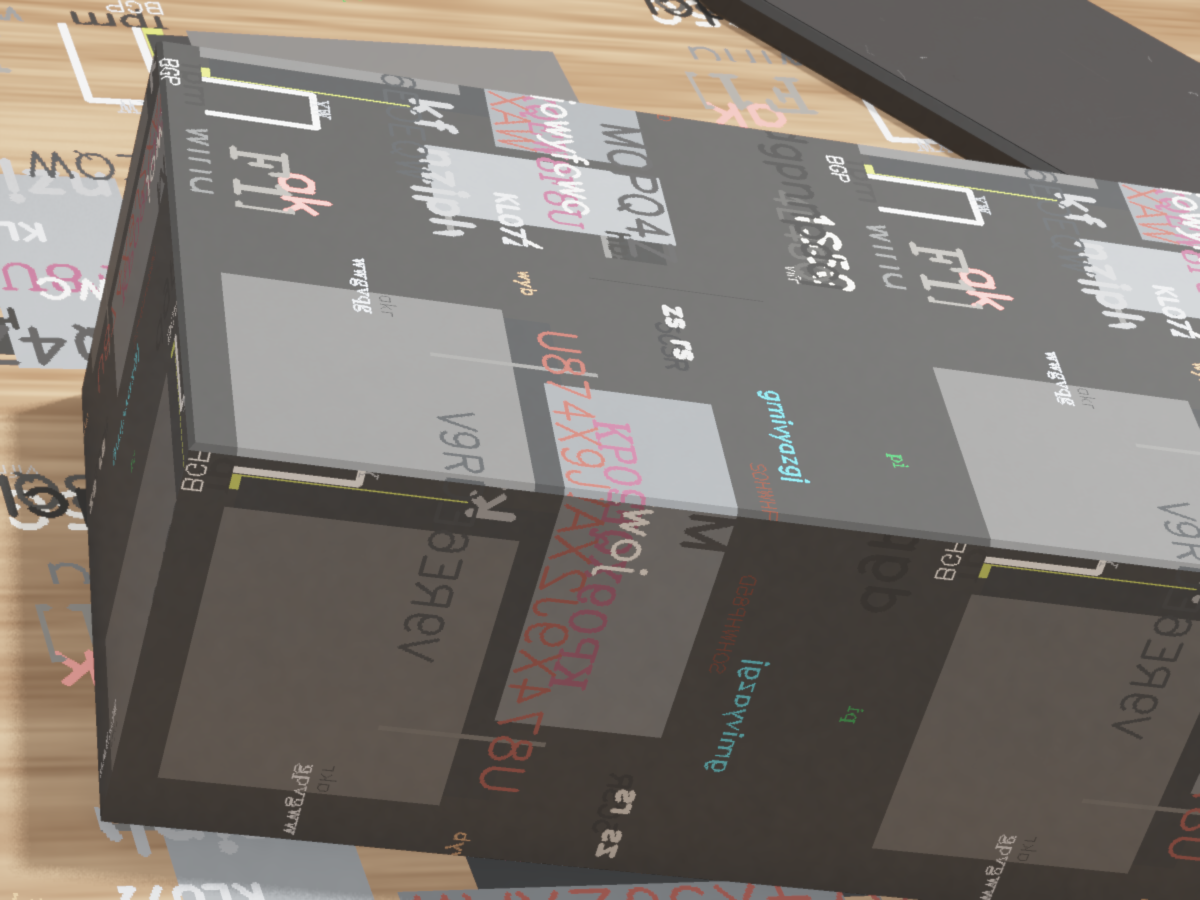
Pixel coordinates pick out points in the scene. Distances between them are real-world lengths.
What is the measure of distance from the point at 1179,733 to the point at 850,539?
65mm

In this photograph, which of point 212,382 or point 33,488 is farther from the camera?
point 33,488

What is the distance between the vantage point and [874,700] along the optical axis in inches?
21.47

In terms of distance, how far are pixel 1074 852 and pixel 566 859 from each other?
0.248ft

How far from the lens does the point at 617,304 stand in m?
0.56

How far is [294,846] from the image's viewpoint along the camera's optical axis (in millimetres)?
547

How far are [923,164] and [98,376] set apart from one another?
133 millimetres

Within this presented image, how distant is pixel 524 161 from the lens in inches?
22.82

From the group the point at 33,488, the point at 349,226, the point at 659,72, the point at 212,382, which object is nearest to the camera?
the point at 212,382

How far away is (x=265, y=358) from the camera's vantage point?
1.713 feet

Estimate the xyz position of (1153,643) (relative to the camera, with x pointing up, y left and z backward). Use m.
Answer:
(-0.027, -0.078, -0.546)

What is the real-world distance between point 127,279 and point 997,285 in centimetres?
13.1

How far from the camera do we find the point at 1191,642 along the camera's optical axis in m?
0.55

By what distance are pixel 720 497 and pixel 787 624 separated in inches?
0.92

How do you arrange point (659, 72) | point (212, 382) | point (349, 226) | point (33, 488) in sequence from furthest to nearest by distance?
point (659, 72)
point (33, 488)
point (349, 226)
point (212, 382)

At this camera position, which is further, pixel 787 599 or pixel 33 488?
pixel 33 488

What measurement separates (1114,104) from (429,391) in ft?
0.92

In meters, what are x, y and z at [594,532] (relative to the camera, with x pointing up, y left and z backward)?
(-0.011, 0.001, -0.520)

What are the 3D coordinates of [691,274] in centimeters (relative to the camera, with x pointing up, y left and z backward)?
(2.6, -1.3, -56.6)

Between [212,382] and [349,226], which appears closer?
[212,382]

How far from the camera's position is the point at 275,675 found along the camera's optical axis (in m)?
0.53

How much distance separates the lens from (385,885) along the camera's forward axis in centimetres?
54.5

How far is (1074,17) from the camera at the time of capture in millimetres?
796
